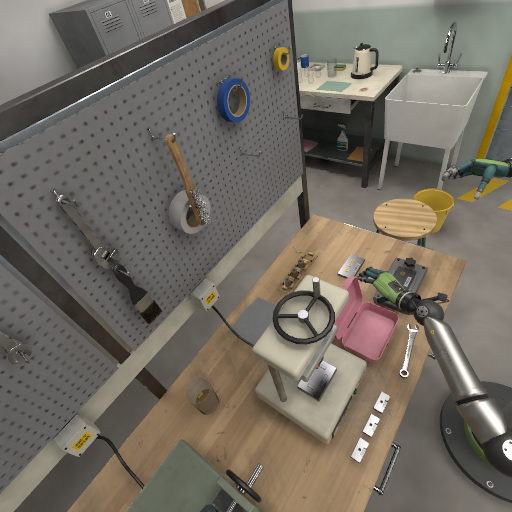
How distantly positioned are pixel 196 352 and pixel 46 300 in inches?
65.07

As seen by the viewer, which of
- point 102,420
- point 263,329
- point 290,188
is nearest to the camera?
point 263,329

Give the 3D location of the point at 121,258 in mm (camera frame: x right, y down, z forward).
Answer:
(-340, 6, 823)

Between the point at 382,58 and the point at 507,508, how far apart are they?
3.176 metres

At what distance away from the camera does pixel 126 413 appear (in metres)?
2.074

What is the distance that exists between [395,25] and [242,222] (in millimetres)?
2545

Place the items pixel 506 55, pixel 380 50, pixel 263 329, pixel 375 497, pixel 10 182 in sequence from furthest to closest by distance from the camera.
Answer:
pixel 380 50 → pixel 506 55 → pixel 375 497 → pixel 263 329 → pixel 10 182

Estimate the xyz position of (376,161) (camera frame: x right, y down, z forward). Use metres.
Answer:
(1.158, -0.908, 3.129)

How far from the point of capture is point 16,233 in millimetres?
636

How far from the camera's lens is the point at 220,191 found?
103.7 centimetres

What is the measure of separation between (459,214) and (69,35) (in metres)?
3.137

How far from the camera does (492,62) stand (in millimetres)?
2429

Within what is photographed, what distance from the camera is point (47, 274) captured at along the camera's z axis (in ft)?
2.332

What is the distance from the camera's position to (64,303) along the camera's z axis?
2.511 ft

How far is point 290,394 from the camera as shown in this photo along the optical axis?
3.411 feet

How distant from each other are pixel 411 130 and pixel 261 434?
2.443m

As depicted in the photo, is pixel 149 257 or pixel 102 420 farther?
pixel 102 420

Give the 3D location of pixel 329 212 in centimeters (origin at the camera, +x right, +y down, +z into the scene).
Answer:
(67.9, -40.2, 300.7)

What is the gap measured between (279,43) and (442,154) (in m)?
2.691

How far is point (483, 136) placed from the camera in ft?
9.123

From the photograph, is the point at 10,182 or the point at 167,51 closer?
the point at 10,182

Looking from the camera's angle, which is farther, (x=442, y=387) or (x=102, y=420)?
(x=102, y=420)

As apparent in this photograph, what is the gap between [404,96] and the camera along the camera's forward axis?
9.164 ft
